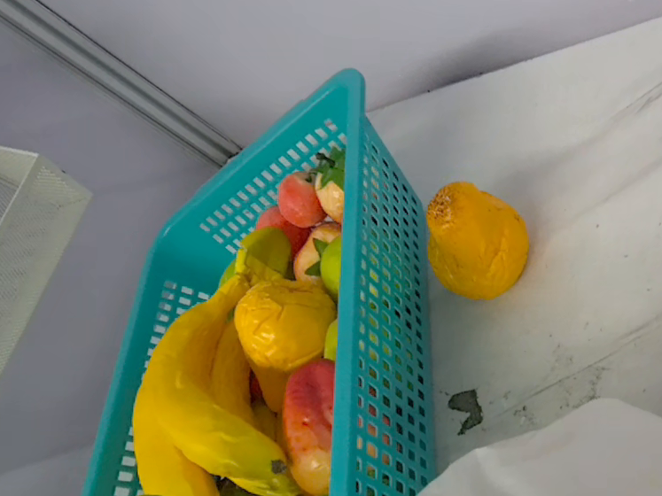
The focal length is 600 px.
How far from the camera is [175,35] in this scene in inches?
28.93

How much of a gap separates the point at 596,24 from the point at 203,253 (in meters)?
0.380

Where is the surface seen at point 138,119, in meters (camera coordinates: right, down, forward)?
(-0.219, -0.143, 0.868)

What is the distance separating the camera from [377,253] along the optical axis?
38.3 centimetres

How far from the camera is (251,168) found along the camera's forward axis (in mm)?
525

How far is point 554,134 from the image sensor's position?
412mm

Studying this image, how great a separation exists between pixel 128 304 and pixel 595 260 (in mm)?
642

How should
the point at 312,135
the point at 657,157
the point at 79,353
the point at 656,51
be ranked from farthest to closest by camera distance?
the point at 79,353 > the point at 312,135 > the point at 656,51 > the point at 657,157

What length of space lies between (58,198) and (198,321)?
0.262m

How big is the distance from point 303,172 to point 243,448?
23.1 centimetres

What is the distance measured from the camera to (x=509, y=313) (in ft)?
1.212

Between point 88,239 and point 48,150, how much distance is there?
0.098 metres

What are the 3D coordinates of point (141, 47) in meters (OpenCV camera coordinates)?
(-0.192, -0.202, 0.785)

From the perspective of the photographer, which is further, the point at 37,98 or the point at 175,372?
the point at 37,98

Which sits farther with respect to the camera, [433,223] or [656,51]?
[656,51]

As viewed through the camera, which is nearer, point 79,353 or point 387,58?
point 387,58

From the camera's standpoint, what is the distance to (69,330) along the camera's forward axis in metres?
0.803

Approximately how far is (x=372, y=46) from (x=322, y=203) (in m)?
0.199

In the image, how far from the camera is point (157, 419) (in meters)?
0.399

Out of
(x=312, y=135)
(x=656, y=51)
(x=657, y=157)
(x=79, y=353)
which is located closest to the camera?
(x=657, y=157)

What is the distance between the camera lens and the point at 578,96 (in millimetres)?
409

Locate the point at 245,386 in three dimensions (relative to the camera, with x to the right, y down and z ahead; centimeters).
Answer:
(-5.7, 9.7, 46.7)

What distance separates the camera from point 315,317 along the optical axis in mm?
407
